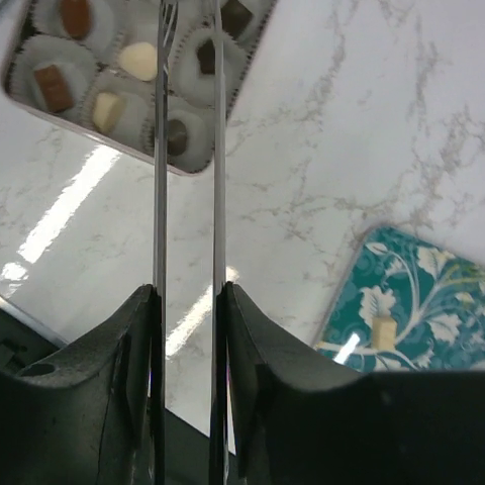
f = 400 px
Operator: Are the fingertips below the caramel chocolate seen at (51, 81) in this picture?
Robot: Yes.
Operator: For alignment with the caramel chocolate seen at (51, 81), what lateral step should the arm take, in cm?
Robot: Looks like 11.8cm to the left.
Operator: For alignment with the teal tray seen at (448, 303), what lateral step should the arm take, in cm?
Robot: Looks like 29.1cm to the right.
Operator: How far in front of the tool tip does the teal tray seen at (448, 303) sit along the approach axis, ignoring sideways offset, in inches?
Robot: About 5.9in along the axis.
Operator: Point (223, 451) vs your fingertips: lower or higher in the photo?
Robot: In the photo, point (223, 451) appears lower than the fingertips.
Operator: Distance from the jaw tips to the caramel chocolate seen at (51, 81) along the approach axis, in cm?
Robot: Estimated 23.8cm.
